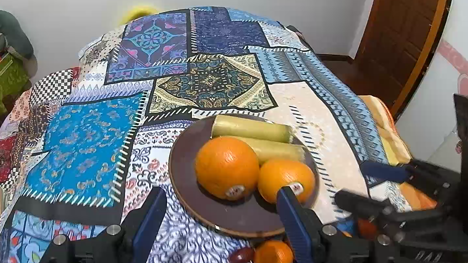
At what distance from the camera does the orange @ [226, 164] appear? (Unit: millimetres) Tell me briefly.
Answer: From the viewpoint of this photo, the orange @ [226, 164] is 187 mm away.
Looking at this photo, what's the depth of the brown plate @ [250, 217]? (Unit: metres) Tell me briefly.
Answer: In camera coordinates, the brown plate @ [250, 217] has a depth of 0.20 m.
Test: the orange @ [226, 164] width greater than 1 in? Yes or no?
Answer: yes
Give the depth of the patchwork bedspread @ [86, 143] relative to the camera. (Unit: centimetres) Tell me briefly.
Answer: The estimated depth of the patchwork bedspread @ [86, 143] from the camera is 27 cm.
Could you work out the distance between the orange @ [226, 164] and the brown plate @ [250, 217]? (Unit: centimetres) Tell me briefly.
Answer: A straight line from the orange @ [226, 164] to the brown plate @ [250, 217] would be 7 cm long.
